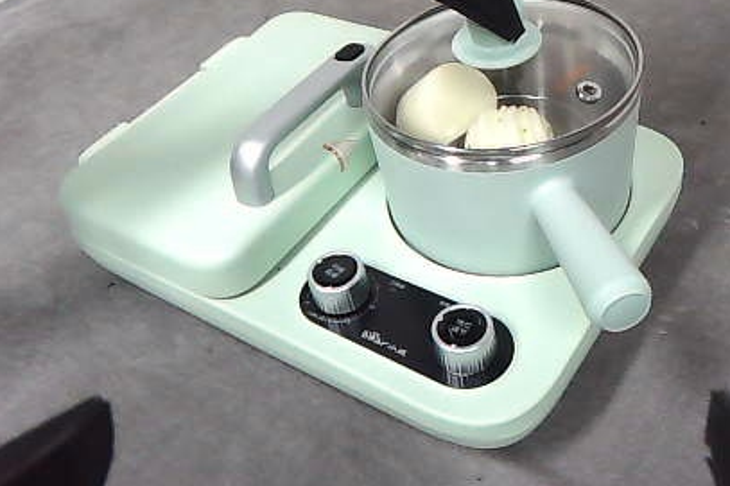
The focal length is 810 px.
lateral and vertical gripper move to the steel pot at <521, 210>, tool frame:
2.3 inches right / 2.9 inches down
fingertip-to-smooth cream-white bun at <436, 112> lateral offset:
0.6 inches right
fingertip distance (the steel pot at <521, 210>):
12.1 inches
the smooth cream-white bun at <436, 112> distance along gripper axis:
14.4 inches
